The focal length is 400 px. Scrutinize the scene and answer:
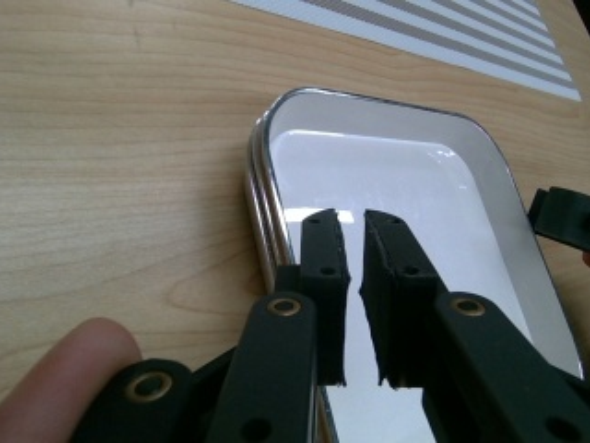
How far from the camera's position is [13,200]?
0.116 meters

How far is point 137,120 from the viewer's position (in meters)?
0.143

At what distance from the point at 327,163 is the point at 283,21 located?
8.3cm

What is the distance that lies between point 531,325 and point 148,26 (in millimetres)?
231

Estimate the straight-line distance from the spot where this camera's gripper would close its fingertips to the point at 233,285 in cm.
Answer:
4.9

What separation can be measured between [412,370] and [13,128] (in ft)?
0.421

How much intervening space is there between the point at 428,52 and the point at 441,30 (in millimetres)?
40

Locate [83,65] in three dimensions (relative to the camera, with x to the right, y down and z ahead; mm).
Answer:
(-72, -53, 140)

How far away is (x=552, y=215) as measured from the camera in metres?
0.190

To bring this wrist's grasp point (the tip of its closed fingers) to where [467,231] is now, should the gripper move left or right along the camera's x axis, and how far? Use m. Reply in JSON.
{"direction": "right", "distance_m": 0.077}

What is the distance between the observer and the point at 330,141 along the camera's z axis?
0.182 m

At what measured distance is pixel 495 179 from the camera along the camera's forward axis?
8.50 inches

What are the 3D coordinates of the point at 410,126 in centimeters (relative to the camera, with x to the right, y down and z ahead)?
(5.9, -4.8, 20.0)

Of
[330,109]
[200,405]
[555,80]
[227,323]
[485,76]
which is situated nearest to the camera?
[200,405]

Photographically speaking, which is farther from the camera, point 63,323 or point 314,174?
point 314,174

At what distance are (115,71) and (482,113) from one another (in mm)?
251

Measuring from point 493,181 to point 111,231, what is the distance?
0.628 ft

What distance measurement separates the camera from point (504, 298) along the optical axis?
0.207 m

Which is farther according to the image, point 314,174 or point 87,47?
point 314,174

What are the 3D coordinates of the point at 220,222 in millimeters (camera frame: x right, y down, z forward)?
(-27, 0, 147)

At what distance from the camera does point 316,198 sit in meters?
0.168

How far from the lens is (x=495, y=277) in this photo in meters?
0.209

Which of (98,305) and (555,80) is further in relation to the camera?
(555,80)

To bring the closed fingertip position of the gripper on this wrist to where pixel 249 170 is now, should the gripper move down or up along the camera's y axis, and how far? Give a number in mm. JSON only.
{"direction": "up", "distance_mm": 25}

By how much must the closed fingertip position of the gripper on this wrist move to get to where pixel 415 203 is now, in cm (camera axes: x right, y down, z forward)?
(4.5, -1.6, 8.5)

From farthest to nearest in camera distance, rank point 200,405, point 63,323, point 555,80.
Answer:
point 555,80 > point 63,323 > point 200,405

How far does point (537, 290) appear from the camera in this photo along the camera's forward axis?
0.668 feet
